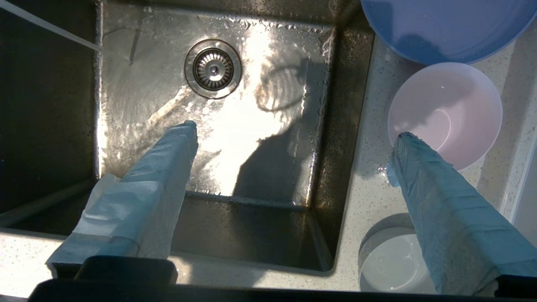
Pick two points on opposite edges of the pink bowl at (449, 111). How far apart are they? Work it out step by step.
Real size ≈ 11.7 cm
Endpoints: (397, 91), (499, 132)
Apparent size = √((499 - 397)² + (132 - 91)²) = 110 px
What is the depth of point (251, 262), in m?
0.39
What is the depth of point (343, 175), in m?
0.39
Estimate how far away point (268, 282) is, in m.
0.38
